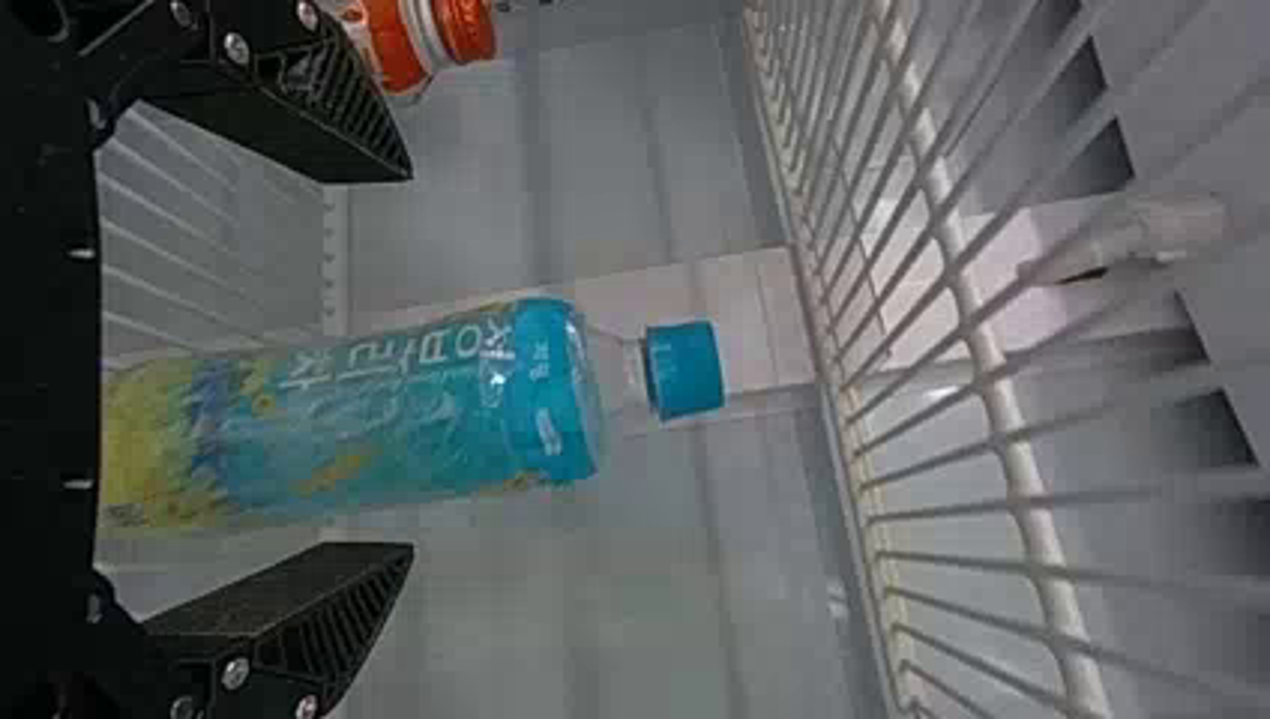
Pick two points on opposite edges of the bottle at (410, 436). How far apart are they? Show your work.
True size ≈ 5.5 cm
Edges: (396, 332), (419, 502)
Size in the image = √((419 − 396)² + (502 − 332)²) = 172 px
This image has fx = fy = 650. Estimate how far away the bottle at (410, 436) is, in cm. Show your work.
Depth = focal length × true size / size in the image = 650 × 5.5 / 172 = 20.8 cm
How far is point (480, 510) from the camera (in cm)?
36.7
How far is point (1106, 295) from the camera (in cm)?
35.9
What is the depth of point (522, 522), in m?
0.36
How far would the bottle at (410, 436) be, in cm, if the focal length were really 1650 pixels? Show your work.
Depth = focal length × true size / size in the image = 1650 × 5.5 / 172 = 52.8 cm
